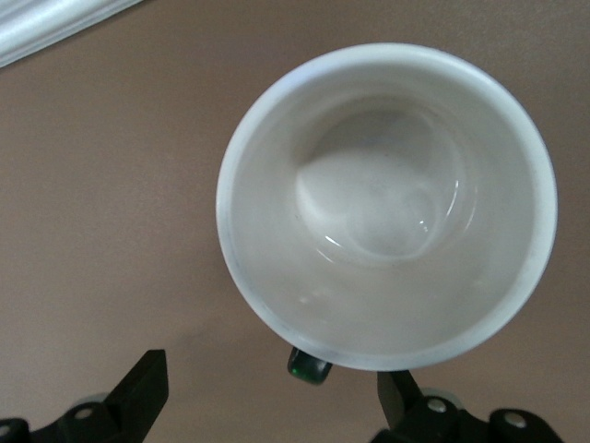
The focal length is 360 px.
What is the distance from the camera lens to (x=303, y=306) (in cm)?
13.6

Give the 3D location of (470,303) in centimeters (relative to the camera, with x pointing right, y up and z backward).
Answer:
(5.9, -2.7, -12.1)

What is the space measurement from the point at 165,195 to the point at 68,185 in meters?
0.074

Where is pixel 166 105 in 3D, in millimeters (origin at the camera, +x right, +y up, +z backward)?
(-74, 66, -200)

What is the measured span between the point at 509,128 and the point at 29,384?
0.362m

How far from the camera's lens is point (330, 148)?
0.561 feet

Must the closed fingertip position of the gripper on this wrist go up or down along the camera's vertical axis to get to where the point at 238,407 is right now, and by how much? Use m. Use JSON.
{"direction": "down", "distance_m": 0.059}

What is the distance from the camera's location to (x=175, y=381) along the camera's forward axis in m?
0.237

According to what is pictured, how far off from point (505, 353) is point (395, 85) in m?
0.146

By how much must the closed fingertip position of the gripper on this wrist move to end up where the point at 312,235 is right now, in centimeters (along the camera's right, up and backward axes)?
(1.8, 5.4, -1.0)

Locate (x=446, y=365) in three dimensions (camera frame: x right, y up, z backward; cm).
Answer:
(8.0, -7.6, -18.9)

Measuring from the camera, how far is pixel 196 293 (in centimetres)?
21.9

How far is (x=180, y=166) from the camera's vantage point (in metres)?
0.205

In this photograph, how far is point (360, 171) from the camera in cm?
17.0

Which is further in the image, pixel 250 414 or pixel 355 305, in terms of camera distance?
pixel 250 414

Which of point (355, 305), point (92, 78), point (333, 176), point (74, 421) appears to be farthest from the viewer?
point (92, 78)

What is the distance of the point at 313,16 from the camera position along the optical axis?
0.565 feet

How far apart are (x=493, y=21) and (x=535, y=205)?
0.096 m

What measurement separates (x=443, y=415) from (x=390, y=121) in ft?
0.383

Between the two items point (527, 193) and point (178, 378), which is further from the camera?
point (178, 378)

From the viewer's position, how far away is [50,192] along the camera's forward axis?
0.236 m

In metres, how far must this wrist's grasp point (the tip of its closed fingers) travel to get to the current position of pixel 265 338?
0.049

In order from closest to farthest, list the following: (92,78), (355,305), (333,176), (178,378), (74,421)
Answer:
(74,421) → (355,305) → (333,176) → (92,78) → (178,378)

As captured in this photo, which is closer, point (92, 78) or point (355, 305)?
point (355, 305)

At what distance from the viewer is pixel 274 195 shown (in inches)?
6.17

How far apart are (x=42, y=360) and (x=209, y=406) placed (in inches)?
5.63

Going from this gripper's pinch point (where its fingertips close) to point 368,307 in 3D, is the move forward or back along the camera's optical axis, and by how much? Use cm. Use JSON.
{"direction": "back", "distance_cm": 2.1}
